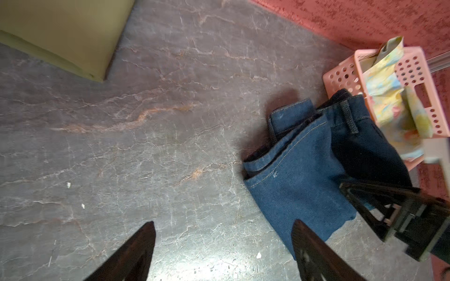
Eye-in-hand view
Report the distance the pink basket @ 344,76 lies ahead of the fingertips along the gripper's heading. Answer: It's 308 millimetres.
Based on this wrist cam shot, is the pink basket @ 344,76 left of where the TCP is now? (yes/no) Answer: No.
